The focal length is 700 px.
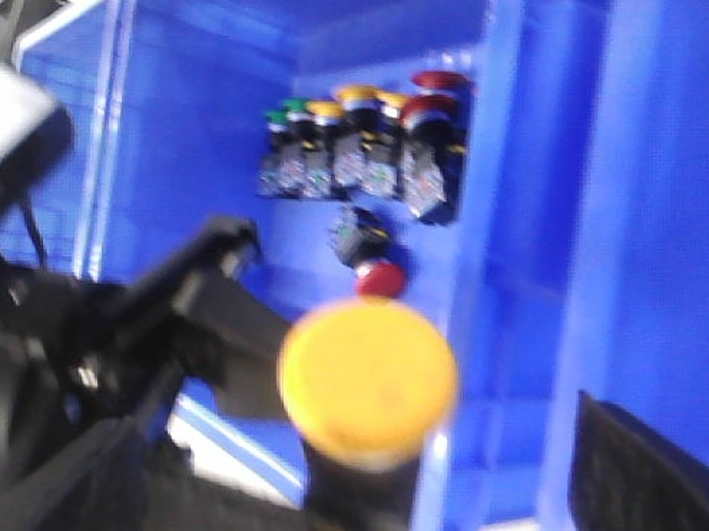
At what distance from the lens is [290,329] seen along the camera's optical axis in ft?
0.701

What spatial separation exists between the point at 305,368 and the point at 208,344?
0.070 m

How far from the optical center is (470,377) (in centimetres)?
25.6

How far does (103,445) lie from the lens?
0.100 metres

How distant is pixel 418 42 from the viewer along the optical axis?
0.531 m

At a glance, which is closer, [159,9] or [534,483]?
[534,483]

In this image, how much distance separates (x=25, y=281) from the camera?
195mm

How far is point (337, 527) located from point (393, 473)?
0.066ft

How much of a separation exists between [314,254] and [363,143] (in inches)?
4.58

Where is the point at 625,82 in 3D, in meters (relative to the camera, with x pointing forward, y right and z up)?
(0.213, 0.081, 0.055)

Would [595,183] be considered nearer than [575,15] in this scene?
Yes

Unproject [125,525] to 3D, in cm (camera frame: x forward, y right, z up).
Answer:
(10.6, -3.5, -3.9)

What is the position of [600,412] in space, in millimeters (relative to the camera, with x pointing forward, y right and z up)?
(107, 37, -22)

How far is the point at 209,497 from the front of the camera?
0.559 feet

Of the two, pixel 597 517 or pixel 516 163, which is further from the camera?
pixel 516 163

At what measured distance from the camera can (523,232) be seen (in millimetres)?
262

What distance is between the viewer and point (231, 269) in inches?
9.27

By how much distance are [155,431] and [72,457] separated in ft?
0.356

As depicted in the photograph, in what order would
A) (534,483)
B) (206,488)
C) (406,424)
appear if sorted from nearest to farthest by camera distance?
(406,424) < (206,488) < (534,483)

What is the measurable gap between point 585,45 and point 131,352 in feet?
0.639

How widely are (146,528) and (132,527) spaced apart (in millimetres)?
59

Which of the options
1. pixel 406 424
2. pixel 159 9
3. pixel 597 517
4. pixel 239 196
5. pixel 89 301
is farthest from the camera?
pixel 239 196

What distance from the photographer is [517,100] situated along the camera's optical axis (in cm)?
25.6
